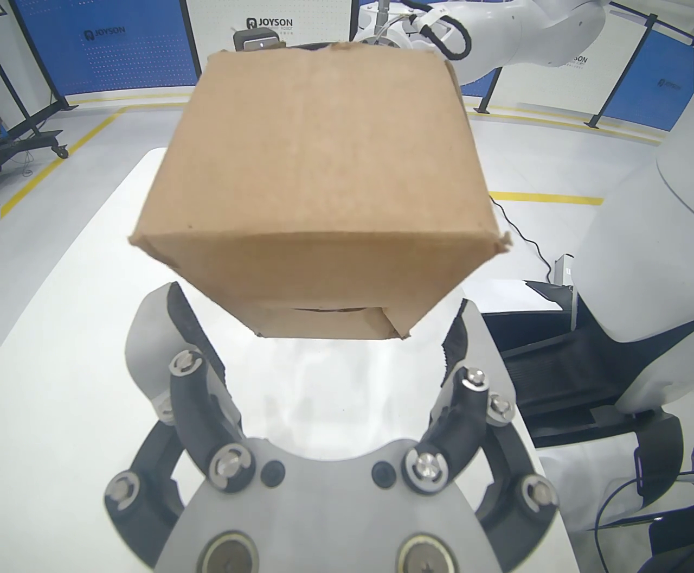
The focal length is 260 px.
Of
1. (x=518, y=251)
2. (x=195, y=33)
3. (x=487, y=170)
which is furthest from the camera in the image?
(x=195, y=33)

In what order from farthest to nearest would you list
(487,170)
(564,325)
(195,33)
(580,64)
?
1. (580,64)
2. (195,33)
3. (487,170)
4. (564,325)

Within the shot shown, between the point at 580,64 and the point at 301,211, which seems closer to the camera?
the point at 301,211

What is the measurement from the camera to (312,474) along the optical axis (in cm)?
6.2

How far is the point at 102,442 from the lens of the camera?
0.223 meters

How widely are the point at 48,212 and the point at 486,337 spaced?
2179 mm

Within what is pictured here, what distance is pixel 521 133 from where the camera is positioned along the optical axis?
7.942 feet

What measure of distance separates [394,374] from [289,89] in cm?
27.8

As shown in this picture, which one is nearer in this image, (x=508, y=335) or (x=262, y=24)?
(x=508, y=335)

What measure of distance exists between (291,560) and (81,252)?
0.503m

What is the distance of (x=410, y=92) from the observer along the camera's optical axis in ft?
0.254

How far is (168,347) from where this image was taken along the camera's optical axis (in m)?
0.086

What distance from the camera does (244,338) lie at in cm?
30.6

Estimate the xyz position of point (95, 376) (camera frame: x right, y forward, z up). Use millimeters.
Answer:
(-251, 262, -90)

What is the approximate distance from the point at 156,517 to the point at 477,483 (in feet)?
0.892

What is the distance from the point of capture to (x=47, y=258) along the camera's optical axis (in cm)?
116.3

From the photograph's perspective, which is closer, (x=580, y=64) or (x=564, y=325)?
(x=564, y=325)

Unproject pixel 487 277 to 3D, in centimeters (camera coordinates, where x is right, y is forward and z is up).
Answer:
(76.8, 126.4, 7.2)

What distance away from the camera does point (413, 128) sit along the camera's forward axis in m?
0.072

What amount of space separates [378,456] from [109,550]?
265 millimetres

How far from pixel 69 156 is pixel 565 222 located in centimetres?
353.6

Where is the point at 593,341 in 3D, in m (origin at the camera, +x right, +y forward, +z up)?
(0.593, 0.550, -0.113)

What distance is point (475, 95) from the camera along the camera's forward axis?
2.652m
